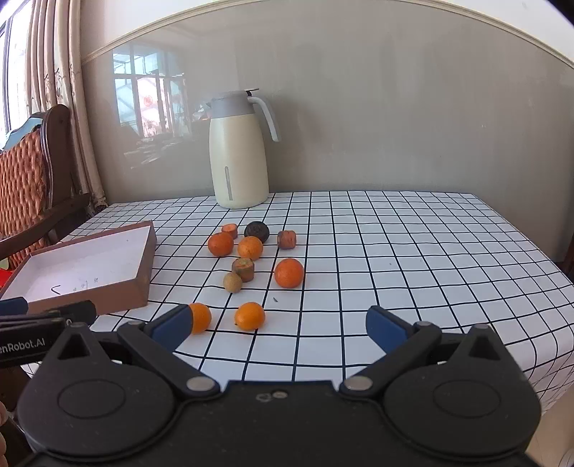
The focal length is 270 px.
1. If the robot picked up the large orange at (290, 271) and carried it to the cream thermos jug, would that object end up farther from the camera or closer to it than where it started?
farther
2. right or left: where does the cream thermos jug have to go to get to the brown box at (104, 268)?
left
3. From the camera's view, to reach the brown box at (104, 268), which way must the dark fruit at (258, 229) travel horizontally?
left
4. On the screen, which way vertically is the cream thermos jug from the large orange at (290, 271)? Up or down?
up
